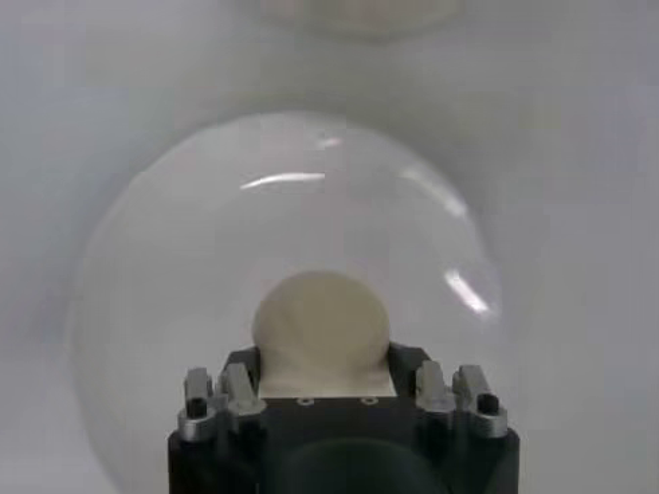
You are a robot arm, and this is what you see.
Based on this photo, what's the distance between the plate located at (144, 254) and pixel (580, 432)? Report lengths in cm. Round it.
~39 cm
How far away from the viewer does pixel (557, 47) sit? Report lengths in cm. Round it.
~39 cm
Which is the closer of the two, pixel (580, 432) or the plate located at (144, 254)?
The plate located at (144, 254)
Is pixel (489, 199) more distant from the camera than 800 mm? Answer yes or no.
No
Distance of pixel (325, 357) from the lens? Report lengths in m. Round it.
~0.21 m
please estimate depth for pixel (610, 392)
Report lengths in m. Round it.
~0.40 m
